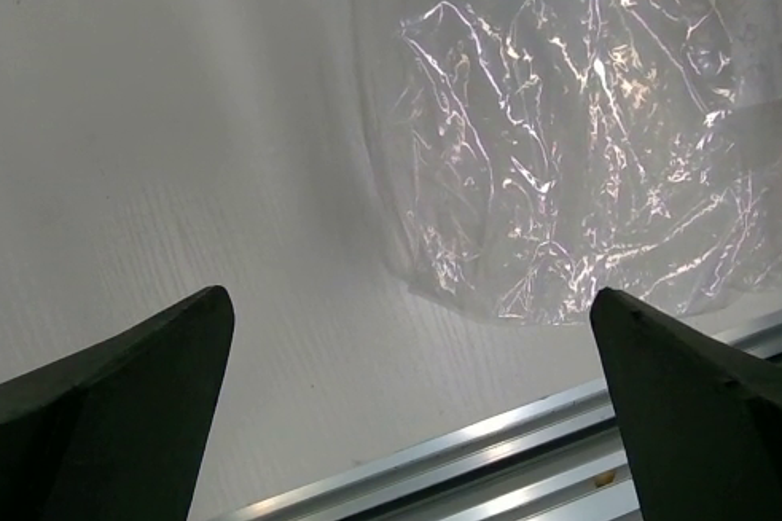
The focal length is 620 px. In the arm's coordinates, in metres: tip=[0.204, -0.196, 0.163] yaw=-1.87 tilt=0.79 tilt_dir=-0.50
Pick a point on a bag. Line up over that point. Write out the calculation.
Bag: pixel (599, 77)
Where the gripper would land: (356, 237)
Gap right in the image ~ 0.122 m
Gap up in the image ~ 0.080 m
Image right, in the arm's axes = (cos(yaw), sin(yaw)) = (cos(-1.87), sin(-1.87)) = (-0.295, -0.956)
Image up, in the arm's axes = (-sin(yaw), cos(yaw)) = (0.956, -0.295)
Move = gap right * image right + gap up * image up = 0.122 * (-0.295, -0.956) + 0.080 * (0.956, -0.295) = (0.040, -0.140) m
Target = tip + move = (0.204, -0.196) + (0.040, -0.140) = (0.244, -0.336) m
Distance to move = sqrt(0.040**2 + (-0.140)**2) = 0.146 m
Lined up already (within 0.02 m)? 0.146 >= 0.02, so no
